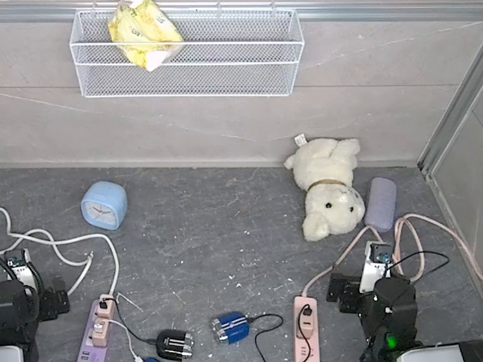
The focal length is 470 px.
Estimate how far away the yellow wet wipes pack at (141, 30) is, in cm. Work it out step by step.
Opposite edges: (118, 2), (164, 59)
Real span ≈ 13.7 cm
Span in pixels = sqrt((164 - 118)^2 + (59 - 2)^2) = 73 px
Distance = focal length * real span / span in pixels = 470 * 13.7 / 73 = 88.2 cm
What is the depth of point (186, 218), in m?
1.131
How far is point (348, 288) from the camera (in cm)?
84.3
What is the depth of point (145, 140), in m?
1.217
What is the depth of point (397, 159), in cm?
126.5
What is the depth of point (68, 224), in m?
1.117
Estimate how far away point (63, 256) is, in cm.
105.1
